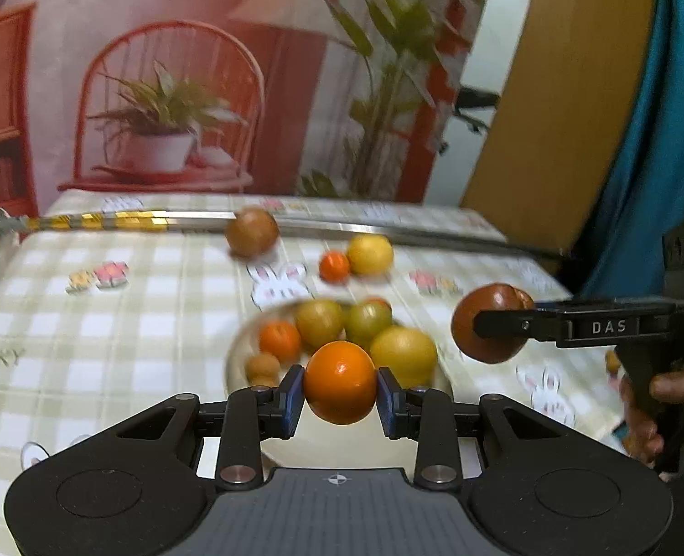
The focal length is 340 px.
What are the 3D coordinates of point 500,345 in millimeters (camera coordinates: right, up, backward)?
(110, -46, -216)

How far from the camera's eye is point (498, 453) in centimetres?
6.6

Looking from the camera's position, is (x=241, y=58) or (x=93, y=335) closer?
(x=93, y=335)

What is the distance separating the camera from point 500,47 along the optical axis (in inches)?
42.64

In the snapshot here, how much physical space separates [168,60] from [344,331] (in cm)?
62.9

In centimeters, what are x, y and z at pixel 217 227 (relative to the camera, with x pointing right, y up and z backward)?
(-17.2, 7.1, -44.8)

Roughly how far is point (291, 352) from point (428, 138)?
2.568 feet

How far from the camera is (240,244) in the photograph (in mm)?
393

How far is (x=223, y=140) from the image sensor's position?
2.221ft

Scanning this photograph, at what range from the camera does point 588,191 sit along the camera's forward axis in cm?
63.1

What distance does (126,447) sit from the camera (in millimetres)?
60

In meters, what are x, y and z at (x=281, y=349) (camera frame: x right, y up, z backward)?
(-0.051, -0.060, -0.278)

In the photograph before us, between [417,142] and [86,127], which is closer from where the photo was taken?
[86,127]

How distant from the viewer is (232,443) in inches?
2.70

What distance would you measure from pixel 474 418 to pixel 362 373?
0.179 feet

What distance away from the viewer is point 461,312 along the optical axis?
9.09 inches

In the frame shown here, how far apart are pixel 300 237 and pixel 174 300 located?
215 mm

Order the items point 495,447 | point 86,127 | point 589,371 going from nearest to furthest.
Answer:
1. point 495,447
2. point 589,371
3. point 86,127

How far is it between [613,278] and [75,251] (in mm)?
951

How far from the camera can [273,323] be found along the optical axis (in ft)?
0.956

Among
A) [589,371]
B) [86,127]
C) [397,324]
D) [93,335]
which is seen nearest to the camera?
[93,335]

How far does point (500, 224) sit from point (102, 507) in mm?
891

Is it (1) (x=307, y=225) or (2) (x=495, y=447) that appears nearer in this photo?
(2) (x=495, y=447)
